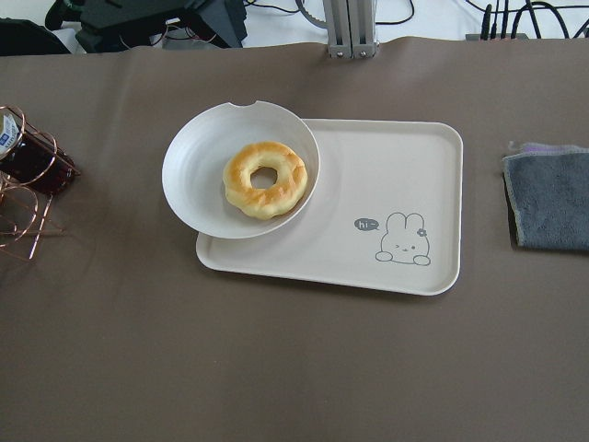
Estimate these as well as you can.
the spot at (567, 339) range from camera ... 0.415m
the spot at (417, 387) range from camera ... 0.423m
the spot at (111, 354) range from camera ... 0.498m
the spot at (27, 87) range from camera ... 0.727m
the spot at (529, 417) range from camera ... 0.395m
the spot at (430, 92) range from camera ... 0.562m
